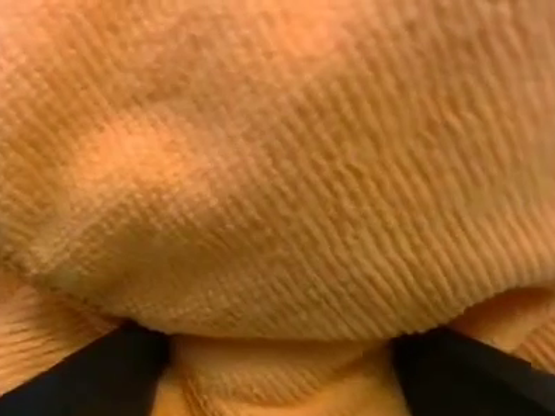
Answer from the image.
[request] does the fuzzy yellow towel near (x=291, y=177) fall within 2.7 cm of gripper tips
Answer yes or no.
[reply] No
